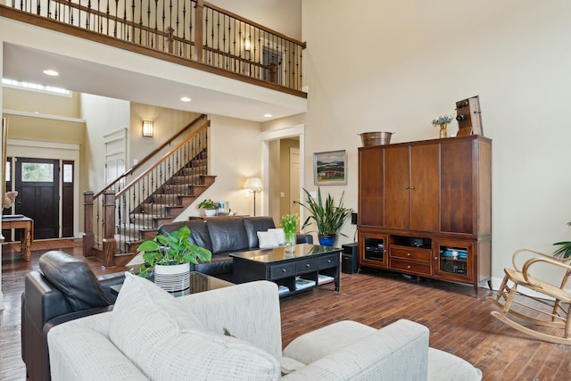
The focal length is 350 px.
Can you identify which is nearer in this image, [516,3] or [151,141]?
[516,3]

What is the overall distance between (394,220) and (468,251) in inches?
39.8

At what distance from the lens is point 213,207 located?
673 cm

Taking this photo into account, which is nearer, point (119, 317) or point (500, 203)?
point (119, 317)

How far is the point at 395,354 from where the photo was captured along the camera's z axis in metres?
1.11

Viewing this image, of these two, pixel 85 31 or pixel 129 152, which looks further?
pixel 129 152

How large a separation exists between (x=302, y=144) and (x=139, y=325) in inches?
238

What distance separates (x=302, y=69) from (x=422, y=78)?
2569mm

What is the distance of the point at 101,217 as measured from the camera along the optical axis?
863 cm

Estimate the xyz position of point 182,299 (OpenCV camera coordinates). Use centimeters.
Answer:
(-44, 47, 149)

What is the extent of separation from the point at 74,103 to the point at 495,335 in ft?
36.9

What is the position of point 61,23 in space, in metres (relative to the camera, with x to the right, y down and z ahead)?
(-2.47, -1.84, 3.83)

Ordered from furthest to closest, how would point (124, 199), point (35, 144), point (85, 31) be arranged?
1. point (35, 144)
2. point (124, 199)
3. point (85, 31)

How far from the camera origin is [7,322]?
3193mm

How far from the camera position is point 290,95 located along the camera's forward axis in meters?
6.45

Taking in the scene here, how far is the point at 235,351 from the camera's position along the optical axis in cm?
82

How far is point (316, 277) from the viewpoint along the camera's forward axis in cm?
403

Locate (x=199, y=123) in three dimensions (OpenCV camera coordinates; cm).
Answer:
(-189, -147, 764)

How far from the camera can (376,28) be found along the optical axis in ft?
18.8

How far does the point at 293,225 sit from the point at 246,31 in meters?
6.19

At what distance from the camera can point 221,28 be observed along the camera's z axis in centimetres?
811

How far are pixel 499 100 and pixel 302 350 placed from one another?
14.0 ft

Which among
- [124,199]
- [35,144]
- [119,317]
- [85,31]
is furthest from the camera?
[35,144]
